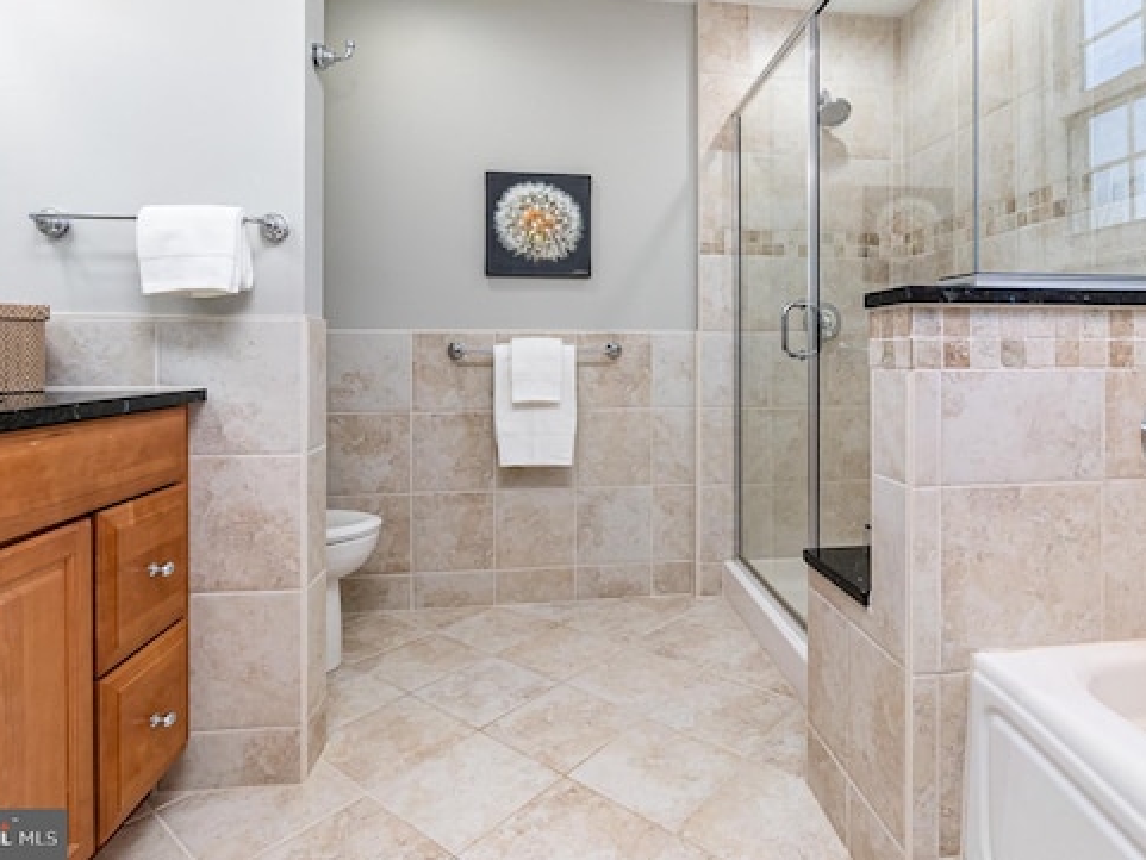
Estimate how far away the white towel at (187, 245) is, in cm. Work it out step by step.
Edge pixels: (135, 251), (252, 251)
Actual size ~ 23.7 cm
Apparent size = 252 - 135 = 117 px
Focal length ~ 690 px
Depth = focal length * actual size / apparent size = 690 * 23.7 / 117 = 139.8 cm
